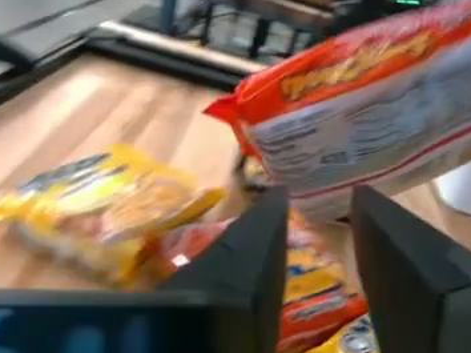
Relative to my fingers, the orange packet at <391, 100> is on my right.
Measured in the wrist cam image, the orange packet at <391, 100>'s vertical distance from the end effector's aim line is 12 millimeters up.
Looking down the gripper's axis, the fingertips are behind the orange packet at <391, 100> by 57 millimeters.
